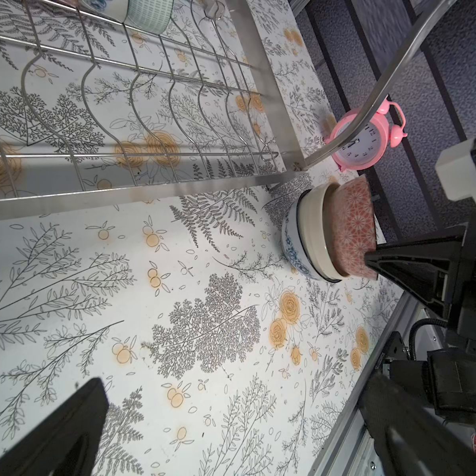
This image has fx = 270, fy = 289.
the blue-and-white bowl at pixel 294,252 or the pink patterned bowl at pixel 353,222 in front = the pink patterned bowl
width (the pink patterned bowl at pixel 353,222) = 1.6 inches
